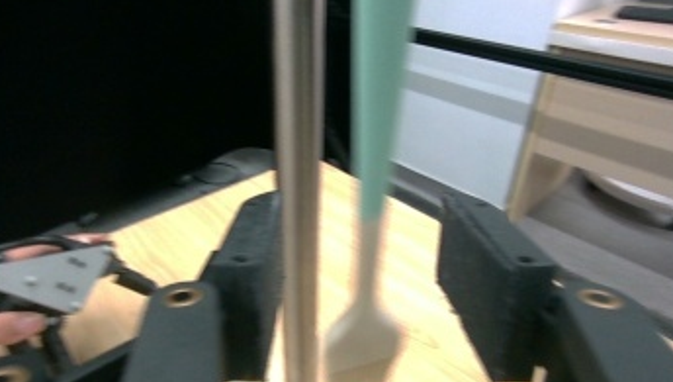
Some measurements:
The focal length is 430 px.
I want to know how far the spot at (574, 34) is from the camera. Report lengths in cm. 123.2 cm
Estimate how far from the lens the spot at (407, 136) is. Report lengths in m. 1.790 m
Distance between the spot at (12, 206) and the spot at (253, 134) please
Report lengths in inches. 28.8 in
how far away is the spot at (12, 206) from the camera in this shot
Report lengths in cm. 107.7 cm
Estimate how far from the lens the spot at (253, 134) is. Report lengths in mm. 1493 mm
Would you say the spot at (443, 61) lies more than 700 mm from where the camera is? yes
